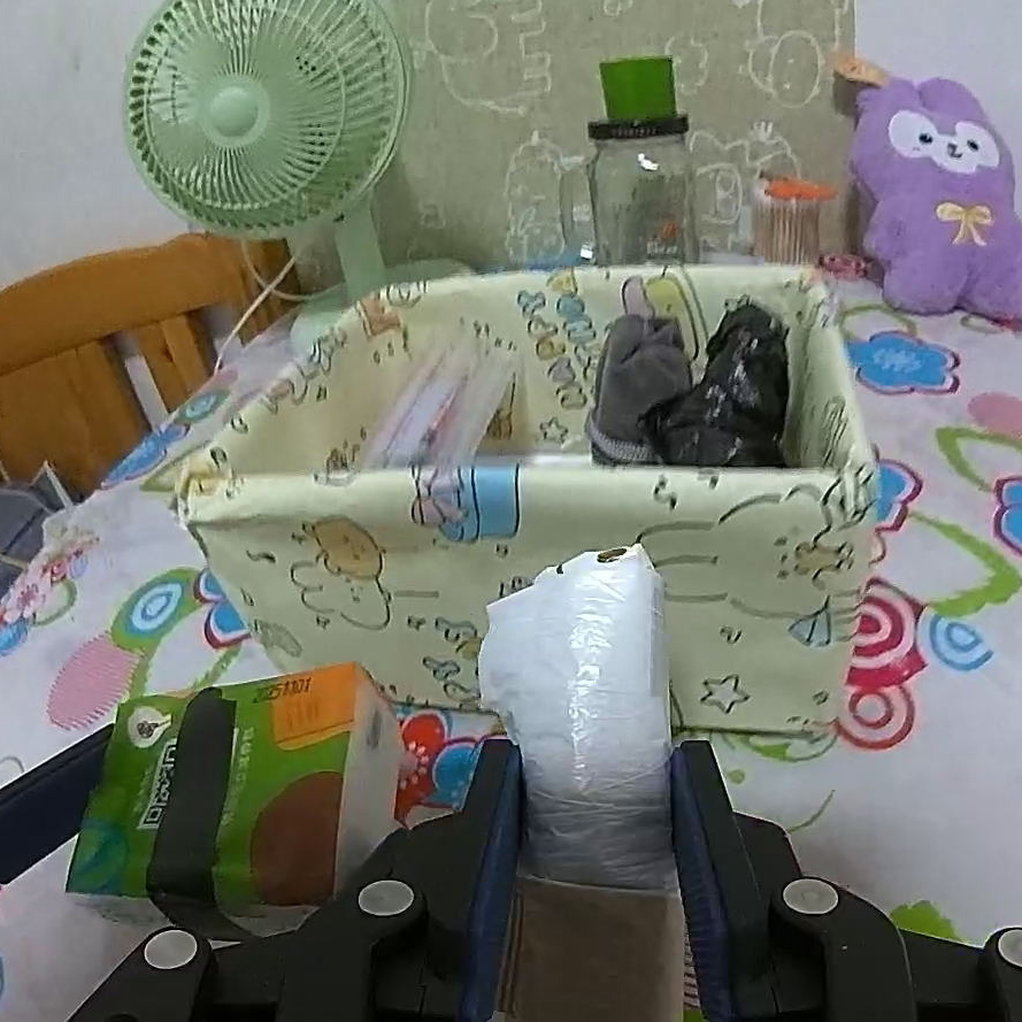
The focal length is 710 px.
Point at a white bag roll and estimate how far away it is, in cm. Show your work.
Location: (570, 660)
Opposite edges: (565, 563), (587, 884)
Apparent size = sqrt((587 - 565)^2 + (884 - 563)^2) = 322 px
True size: about 5.7 cm
Depth = focal length * true size / apparent size = 710 * 5.7 / 322 = 12.6 cm
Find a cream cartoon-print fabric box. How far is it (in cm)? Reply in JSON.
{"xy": [384, 571], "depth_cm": 18.9}
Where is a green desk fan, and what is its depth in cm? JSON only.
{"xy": [269, 74], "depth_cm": 32.3}
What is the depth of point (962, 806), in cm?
18.7
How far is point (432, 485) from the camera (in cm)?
16.5
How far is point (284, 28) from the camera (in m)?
0.30
